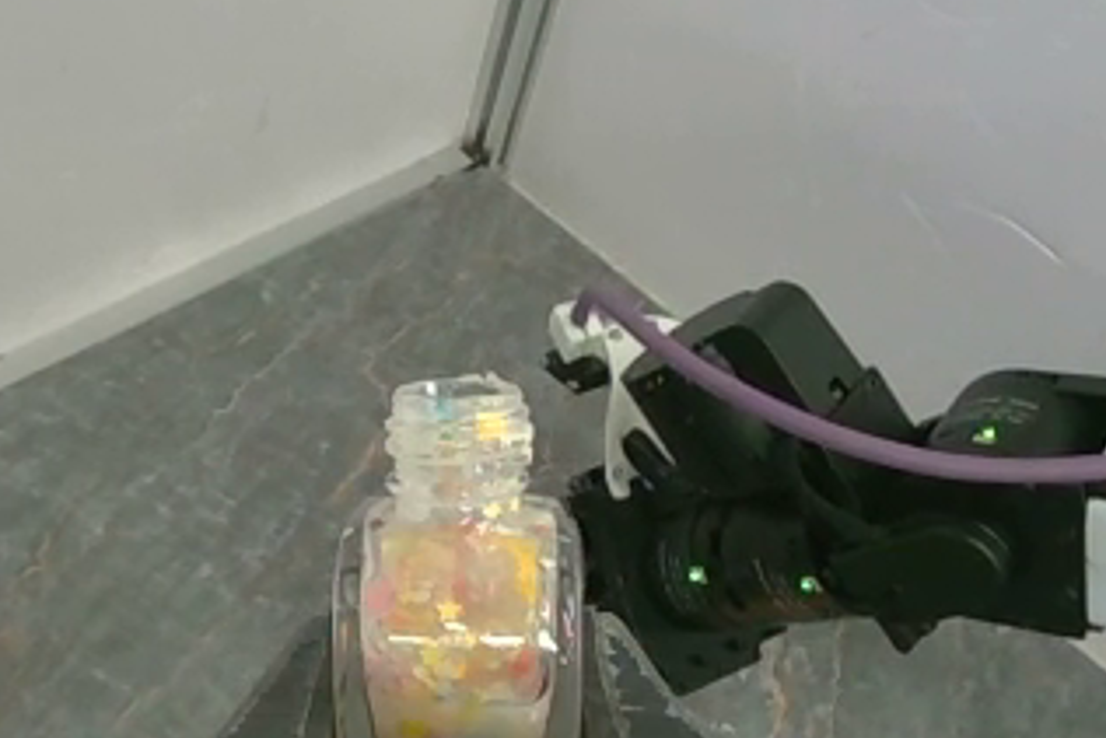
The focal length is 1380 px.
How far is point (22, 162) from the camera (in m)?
0.70
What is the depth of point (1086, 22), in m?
0.70
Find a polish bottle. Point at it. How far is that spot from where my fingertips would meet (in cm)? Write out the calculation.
Where the fingertips would meet: at (470, 644), depth: about 14.9 cm
Polish bottle: at (460, 564), depth: about 11.3 cm
Ahead = object depth - fingertip depth = 11.3 - 14.9 = -3.6 cm
Right of the fingertips: about 0.0 cm
Down from the fingertips: about -1.1 cm
Total distance = sqrt(ahead^2 + right^2 + down^2) = sqrt((-3.6)^2 + 0.0^2 + (-1.1)^2) = 3.8 cm
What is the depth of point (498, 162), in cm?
101.4
